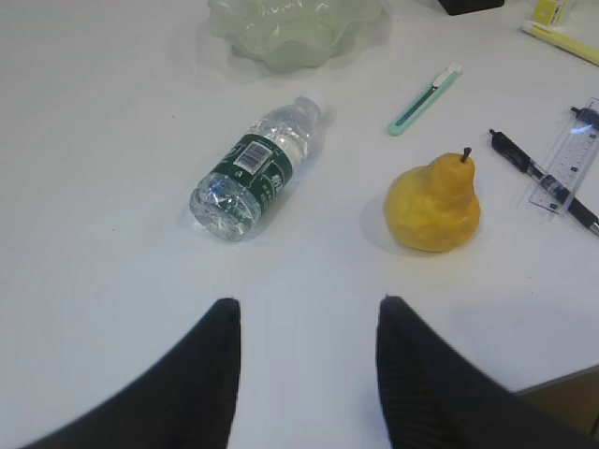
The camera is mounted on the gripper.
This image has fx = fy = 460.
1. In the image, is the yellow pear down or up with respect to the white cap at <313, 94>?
down
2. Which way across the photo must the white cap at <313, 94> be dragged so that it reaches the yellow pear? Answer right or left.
right
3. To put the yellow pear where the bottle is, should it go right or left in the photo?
left
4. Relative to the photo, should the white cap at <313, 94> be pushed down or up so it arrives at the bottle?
down
